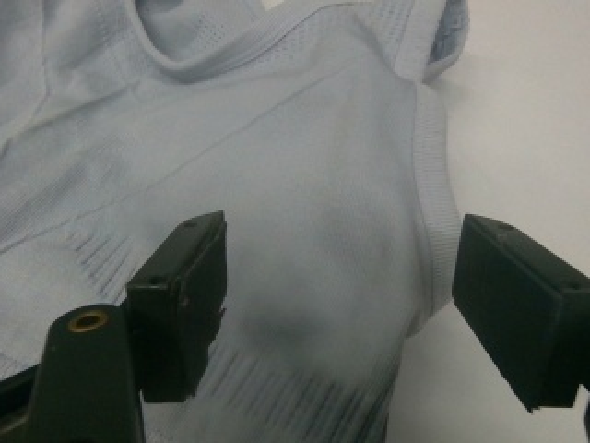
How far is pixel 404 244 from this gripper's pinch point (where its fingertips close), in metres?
0.037

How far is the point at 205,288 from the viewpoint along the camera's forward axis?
8.3 cm

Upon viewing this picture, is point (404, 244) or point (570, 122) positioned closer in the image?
point (404, 244)

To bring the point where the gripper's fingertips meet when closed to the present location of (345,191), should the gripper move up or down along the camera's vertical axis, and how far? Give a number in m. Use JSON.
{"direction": "up", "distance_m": 0.021}

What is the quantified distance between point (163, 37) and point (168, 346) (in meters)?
0.202

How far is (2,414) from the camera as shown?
0.201 feet

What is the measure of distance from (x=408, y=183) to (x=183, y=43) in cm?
15.0

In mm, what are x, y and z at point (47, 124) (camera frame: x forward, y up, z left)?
(203, 49, 126)

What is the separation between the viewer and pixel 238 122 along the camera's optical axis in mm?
190

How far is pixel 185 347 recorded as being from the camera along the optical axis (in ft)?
0.238

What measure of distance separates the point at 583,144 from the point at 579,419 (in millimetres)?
149

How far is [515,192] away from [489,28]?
0.447 feet

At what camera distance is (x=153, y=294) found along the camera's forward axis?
68 mm

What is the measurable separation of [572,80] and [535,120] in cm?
5.2

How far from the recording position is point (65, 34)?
220mm

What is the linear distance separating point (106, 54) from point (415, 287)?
0.666ft

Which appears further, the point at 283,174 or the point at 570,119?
the point at 570,119

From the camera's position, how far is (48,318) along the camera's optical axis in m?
0.154

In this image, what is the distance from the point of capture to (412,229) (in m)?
0.139

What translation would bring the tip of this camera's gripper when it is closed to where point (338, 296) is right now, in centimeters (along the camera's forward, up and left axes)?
(3.4, -1.9, -0.5)

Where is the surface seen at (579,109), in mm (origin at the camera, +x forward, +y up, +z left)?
(235, 67, -170)

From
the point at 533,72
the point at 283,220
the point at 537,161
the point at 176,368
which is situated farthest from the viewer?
the point at 533,72

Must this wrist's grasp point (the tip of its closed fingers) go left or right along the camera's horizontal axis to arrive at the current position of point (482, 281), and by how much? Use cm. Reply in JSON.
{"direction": "right", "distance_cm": 3.1}

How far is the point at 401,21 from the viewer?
183 mm

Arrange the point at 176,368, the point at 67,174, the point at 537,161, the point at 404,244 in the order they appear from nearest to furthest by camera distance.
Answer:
the point at 176,368 < the point at 404,244 < the point at 67,174 < the point at 537,161

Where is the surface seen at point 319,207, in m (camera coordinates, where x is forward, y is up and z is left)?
(0.158, 0.005, -0.010)
